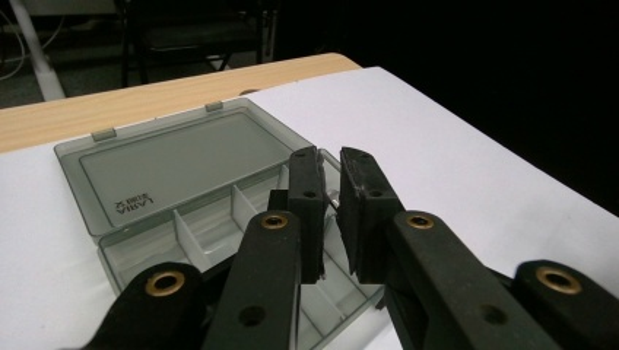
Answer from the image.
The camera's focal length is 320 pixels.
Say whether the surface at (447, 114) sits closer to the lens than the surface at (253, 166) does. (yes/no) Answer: No.
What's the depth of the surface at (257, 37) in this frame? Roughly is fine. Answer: It's roughly 44 in from the lens.
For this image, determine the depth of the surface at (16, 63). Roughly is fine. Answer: About 53 in from the camera.
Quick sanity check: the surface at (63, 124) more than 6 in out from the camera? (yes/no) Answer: Yes.
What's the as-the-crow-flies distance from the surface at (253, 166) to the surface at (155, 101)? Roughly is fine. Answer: roughly 7 in
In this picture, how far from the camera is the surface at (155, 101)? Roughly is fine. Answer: The camera is 16 in from the surface at (155, 101).
